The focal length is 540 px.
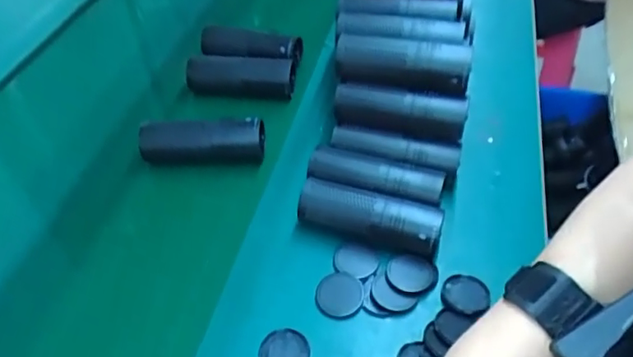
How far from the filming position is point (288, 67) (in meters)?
0.815

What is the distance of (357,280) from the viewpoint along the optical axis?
1.948 ft

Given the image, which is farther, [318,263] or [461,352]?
[318,263]

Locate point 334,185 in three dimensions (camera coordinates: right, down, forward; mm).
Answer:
(22, 8, 636)

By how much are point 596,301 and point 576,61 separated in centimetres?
197.5

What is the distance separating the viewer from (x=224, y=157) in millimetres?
739

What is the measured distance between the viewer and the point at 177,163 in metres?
0.752

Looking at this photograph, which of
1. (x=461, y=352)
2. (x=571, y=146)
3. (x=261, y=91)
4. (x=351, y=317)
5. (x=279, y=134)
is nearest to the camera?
(x=461, y=352)

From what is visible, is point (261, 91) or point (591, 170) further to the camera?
point (591, 170)

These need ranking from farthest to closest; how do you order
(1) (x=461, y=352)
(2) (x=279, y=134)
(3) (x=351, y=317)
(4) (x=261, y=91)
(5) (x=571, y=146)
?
(5) (x=571, y=146) → (2) (x=279, y=134) → (4) (x=261, y=91) → (3) (x=351, y=317) → (1) (x=461, y=352)

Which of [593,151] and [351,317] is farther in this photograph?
[593,151]

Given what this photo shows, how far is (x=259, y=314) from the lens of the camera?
0.596 meters

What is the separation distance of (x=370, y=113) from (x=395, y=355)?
0.970ft

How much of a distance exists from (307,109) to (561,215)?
0.720 metres

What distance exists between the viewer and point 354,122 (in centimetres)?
68.8

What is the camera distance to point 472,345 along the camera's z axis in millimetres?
341

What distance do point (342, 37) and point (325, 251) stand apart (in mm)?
268

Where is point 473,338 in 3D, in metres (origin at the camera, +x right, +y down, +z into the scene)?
(0.100, 0.102, 0.346)

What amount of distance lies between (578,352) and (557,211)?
41.68 inches

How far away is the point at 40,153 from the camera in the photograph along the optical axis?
4.257ft

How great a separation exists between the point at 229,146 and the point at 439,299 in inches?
13.10

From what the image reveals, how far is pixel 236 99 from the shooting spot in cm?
86.8

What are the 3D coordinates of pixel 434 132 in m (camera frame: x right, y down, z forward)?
(0.145, -0.057, 0.666)
